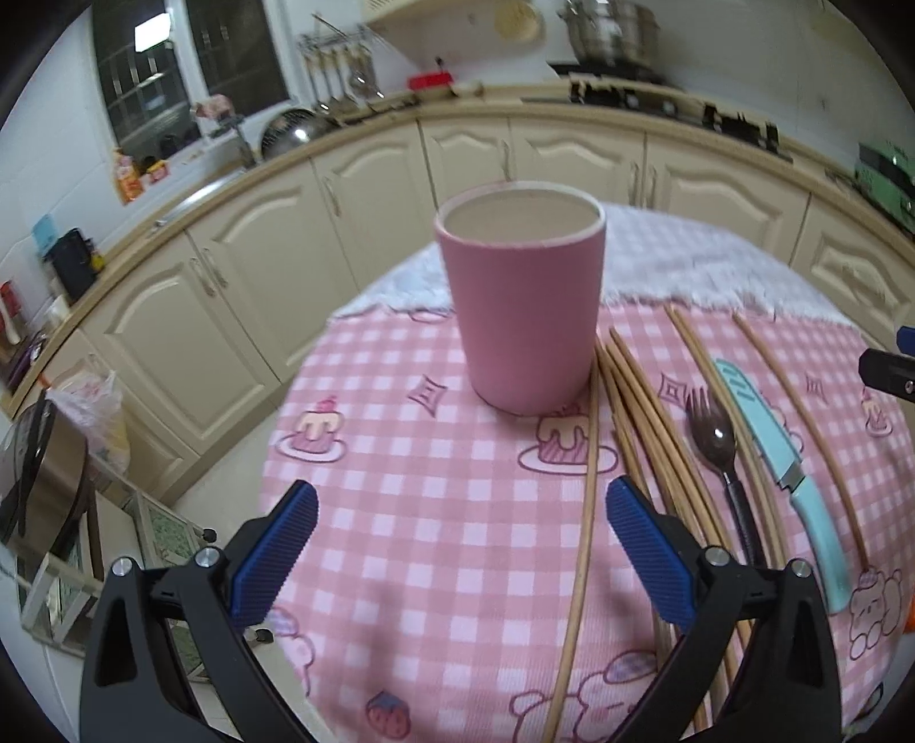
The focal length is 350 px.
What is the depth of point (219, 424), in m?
1.039
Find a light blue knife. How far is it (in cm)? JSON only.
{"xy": [760, 416], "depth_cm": 16.7}
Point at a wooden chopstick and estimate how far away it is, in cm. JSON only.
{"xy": [754, 339], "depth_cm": 21.1}
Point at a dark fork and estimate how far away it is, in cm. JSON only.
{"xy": [709, 424], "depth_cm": 17.0}
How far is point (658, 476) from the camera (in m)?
0.162
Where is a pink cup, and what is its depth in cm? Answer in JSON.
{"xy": [522, 248], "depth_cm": 12.7}
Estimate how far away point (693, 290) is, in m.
0.251
